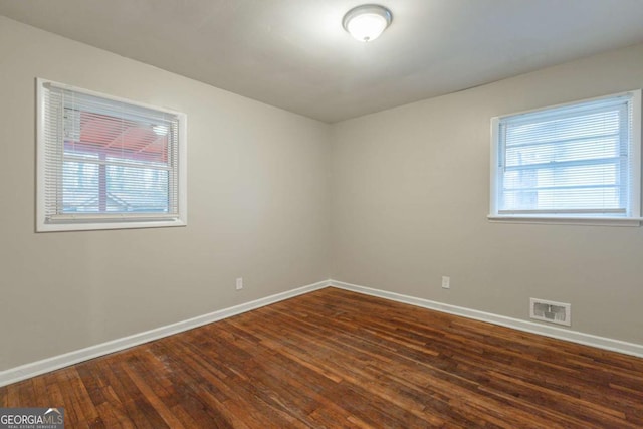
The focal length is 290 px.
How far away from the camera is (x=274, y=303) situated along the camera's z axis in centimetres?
371

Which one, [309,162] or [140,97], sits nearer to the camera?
[140,97]

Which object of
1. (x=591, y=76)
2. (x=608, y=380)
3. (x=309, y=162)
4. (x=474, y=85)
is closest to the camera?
(x=608, y=380)

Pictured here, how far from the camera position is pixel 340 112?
13.1 feet

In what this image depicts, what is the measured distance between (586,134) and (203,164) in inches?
142

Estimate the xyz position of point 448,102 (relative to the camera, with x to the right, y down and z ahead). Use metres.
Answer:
(1.45, -1.27, 3.35)

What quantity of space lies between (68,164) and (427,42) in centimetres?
295

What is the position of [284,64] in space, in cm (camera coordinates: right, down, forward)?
(-33, -135, 266)

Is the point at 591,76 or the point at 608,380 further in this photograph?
the point at 591,76

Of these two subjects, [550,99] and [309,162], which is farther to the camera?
[309,162]

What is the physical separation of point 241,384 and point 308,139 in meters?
3.20

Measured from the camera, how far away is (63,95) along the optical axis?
2.26 meters

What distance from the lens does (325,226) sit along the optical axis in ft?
14.8

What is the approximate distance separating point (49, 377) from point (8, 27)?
96.5 inches

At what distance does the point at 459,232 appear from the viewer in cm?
330

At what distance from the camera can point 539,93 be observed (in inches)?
110

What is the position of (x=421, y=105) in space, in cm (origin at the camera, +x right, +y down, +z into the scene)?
(121, -131, 356)

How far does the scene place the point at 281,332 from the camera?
9.43 ft

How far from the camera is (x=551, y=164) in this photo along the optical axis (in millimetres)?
2783

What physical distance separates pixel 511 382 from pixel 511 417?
1.31 feet

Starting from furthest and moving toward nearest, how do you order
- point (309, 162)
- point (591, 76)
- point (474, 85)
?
point (309, 162)
point (474, 85)
point (591, 76)

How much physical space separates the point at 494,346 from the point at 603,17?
258 cm

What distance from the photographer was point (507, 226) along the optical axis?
2984mm
